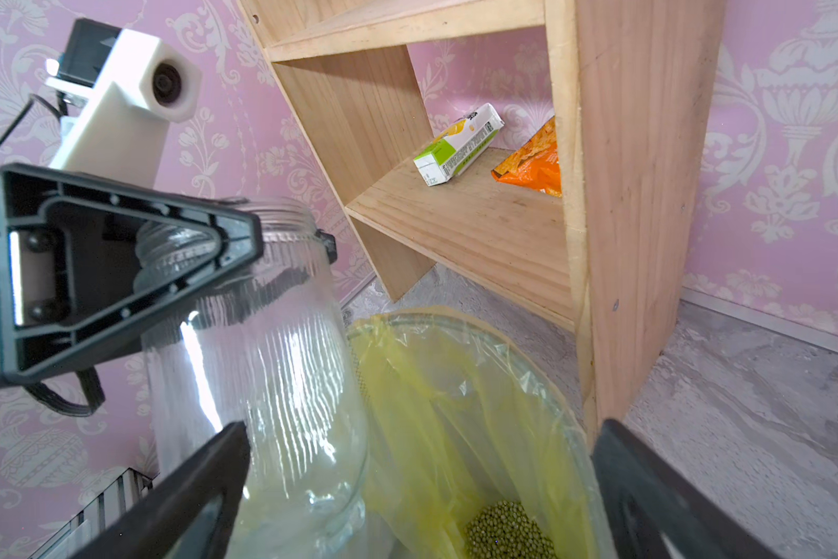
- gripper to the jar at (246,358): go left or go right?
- Left
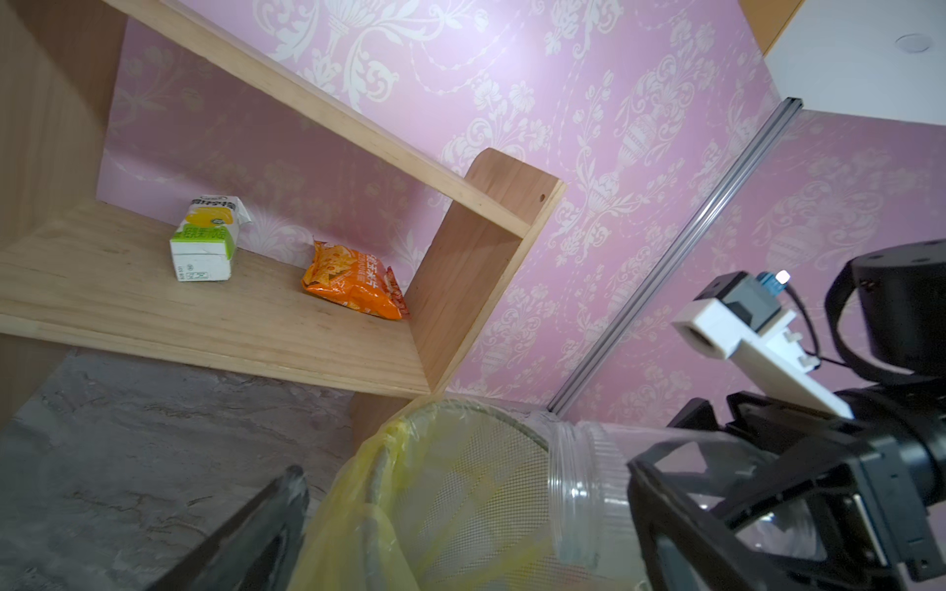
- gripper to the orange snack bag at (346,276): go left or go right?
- Left
